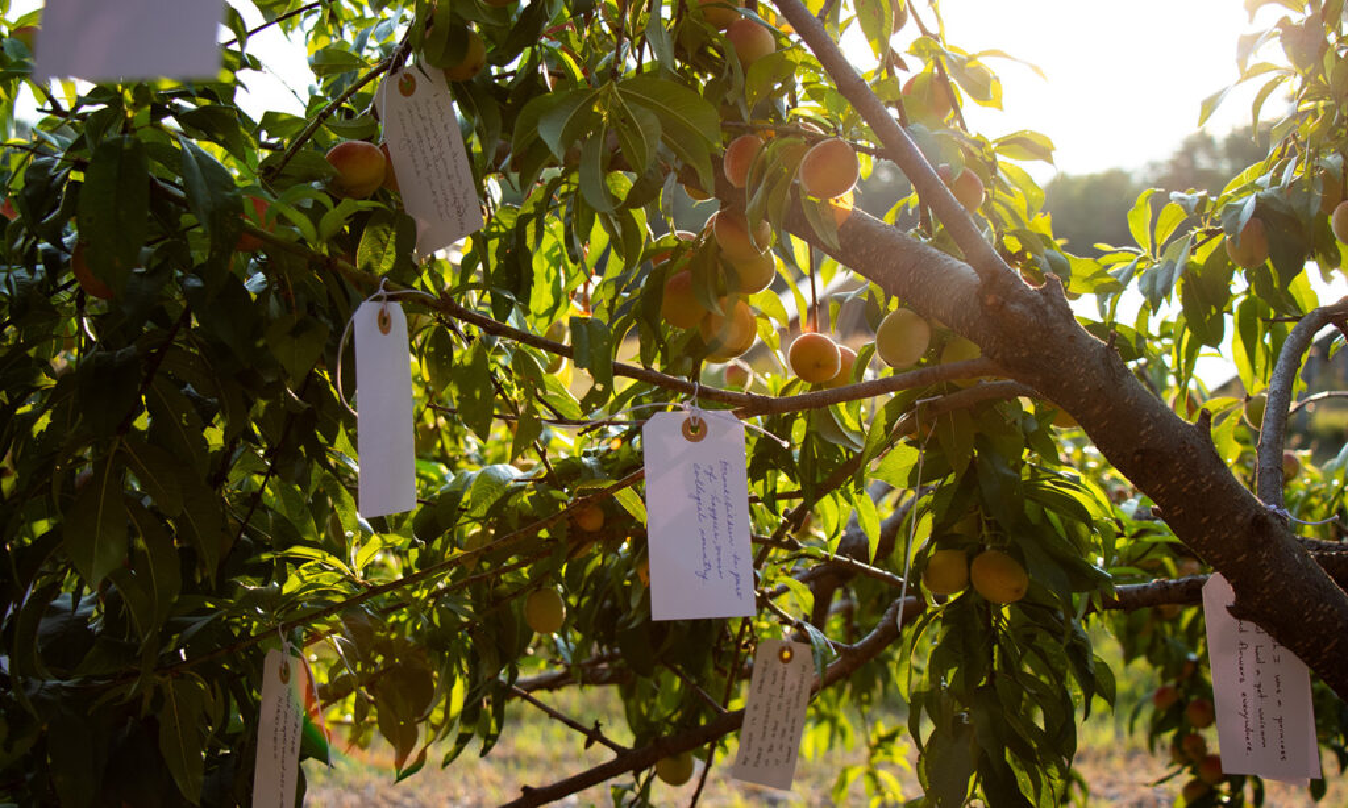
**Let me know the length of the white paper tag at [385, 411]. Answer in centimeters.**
12.1cm.

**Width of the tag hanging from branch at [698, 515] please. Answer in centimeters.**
6.0cm.

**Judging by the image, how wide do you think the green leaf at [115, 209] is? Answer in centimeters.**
3.6cm.

